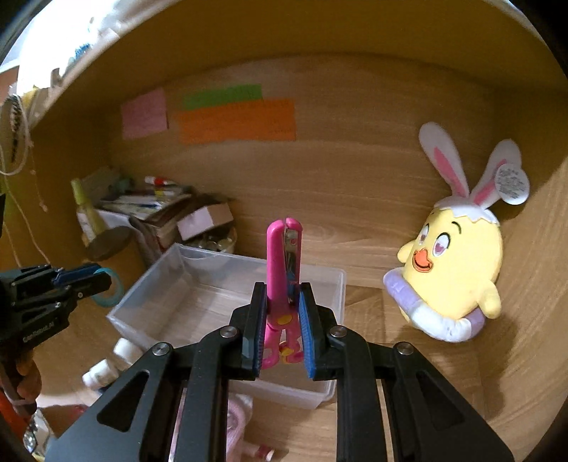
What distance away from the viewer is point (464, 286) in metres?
0.172

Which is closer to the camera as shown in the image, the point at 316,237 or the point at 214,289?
the point at 214,289

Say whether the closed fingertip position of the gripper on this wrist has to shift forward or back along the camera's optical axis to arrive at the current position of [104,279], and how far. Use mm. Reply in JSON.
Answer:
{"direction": "forward", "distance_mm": 23}

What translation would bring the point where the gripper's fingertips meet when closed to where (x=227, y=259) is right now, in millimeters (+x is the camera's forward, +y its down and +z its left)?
(171, -4, 74)

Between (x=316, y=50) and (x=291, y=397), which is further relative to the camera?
(x=316, y=50)

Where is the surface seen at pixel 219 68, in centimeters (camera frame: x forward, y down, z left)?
(26.1, -26.3, 9.6)

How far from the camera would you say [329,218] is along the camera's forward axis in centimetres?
35.1

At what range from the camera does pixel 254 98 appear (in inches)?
11.00

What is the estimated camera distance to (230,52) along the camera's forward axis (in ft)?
0.774

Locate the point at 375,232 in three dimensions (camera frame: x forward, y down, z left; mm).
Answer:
(340, -6, -158)

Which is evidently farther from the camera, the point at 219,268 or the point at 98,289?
the point at 219,268

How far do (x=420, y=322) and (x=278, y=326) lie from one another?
185mm

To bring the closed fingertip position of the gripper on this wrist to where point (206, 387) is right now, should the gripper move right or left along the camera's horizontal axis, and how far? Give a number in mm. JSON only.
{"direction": "left", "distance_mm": 21}

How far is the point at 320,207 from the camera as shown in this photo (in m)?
0.346

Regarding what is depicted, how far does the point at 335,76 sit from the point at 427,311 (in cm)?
31.6

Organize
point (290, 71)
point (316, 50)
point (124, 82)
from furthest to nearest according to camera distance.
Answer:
point (124, 82), point (290, 71), point (316, 50)

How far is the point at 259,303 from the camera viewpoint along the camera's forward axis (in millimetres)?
95

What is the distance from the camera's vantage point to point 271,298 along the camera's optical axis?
0.348 feet

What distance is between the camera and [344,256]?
37.9 centimetres

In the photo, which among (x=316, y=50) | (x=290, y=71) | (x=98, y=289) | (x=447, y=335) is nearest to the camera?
(x=98, y=289)

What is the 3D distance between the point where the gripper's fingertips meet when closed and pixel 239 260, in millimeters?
175

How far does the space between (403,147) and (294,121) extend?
0.534 ft

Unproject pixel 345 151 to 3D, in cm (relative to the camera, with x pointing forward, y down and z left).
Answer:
(28.9, -12.1, -9.5)

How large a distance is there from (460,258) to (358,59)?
0.280m

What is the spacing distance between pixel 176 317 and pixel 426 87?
0.497 metres

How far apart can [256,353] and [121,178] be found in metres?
0.535

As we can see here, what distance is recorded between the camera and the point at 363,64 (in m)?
0.212
